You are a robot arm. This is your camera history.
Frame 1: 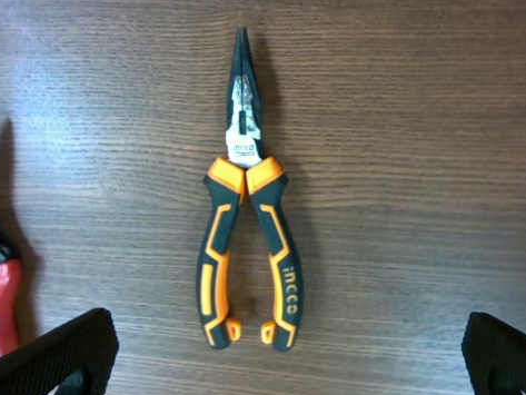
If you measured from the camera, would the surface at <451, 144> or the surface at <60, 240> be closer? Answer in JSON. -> {"estimate": "surface at <451, 144>"}
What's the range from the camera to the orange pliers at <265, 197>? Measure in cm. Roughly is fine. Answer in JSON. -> {"estimate_cm": 18}
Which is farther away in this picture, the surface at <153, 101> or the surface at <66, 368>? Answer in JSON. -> {"estimate": "surface at <153, 101>"}
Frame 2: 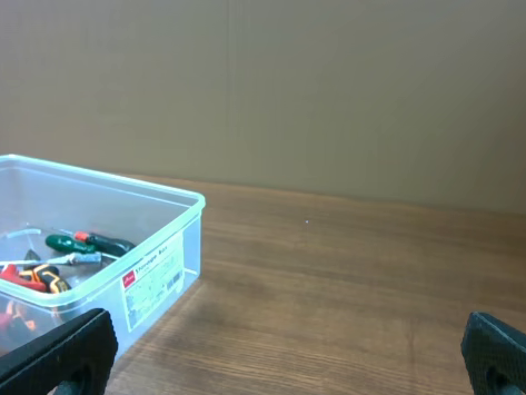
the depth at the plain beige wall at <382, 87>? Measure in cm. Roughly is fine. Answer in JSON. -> {"estimate_cm": 54}
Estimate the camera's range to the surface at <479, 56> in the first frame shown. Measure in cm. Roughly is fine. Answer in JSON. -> {"estimate_cm": 17}
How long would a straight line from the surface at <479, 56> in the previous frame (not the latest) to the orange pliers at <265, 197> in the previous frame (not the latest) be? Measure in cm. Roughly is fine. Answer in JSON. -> {"estimate_cm": 13}
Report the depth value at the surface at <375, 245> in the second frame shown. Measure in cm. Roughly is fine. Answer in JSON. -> {"estimate_cm": 48}
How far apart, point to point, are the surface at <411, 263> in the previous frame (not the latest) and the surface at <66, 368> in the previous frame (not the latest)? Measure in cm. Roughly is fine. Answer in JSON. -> {"estimate_cm": 17}
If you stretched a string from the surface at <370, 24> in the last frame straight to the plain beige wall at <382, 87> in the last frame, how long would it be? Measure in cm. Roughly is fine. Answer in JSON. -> {"estimate_cm": 9}
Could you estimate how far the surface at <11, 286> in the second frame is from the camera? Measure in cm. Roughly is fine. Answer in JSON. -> {"estimate_cm": 27}
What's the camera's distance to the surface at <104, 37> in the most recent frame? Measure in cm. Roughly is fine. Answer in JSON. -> {"estimate_cm": 61}
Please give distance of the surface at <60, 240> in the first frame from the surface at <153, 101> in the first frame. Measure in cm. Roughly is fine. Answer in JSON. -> {"estimate_cm": 10}
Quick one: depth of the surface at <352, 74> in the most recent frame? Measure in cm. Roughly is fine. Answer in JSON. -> {"estimate_cm": 54}
